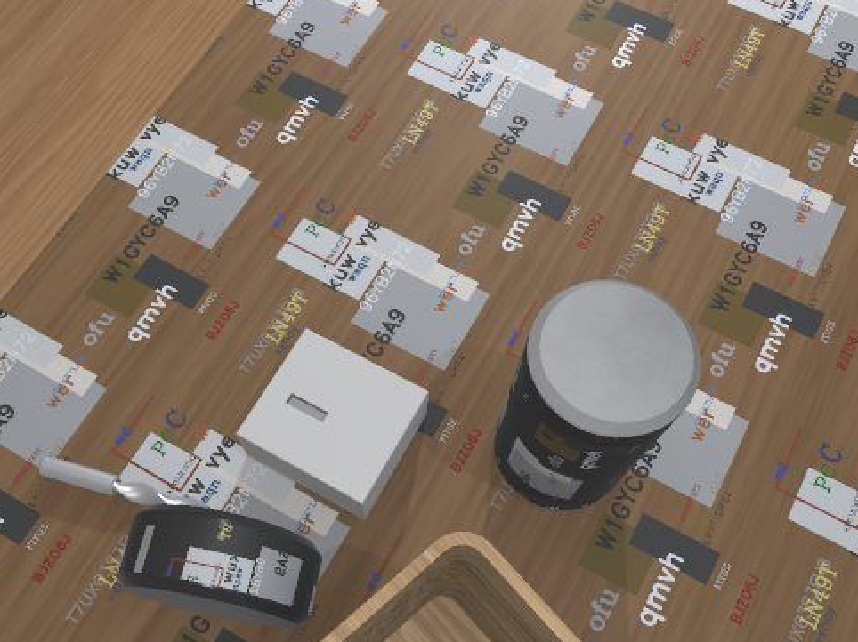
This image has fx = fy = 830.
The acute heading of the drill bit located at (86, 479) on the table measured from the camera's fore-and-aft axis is 80°.
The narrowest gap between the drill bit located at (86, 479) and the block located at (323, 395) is 3.3 cm.
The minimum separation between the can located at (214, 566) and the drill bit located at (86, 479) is 1.2 cm.
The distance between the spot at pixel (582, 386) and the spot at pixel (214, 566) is 15.8 cm.
